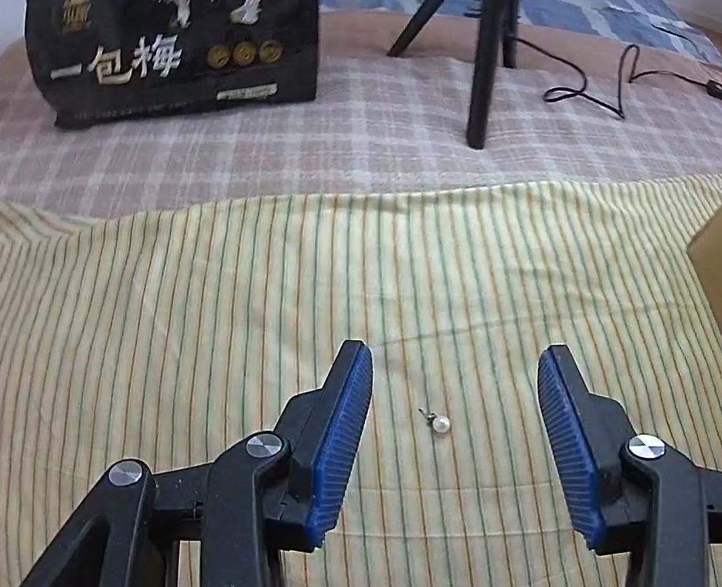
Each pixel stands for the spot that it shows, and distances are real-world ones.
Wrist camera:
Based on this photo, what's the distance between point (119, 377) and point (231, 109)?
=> Just about 22 centimeters.
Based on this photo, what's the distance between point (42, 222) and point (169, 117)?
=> Just about 13 centimeters.
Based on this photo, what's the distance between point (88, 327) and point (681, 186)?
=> Just about 45 centimeters.
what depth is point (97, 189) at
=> Point (97, 189) sits about 29 centimeters away.
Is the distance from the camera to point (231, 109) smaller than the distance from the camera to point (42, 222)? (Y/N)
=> N
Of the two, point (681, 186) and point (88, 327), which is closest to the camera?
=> That's point (88, 327).
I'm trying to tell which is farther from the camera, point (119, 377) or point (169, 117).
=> Point (169, 117), it's more distant.
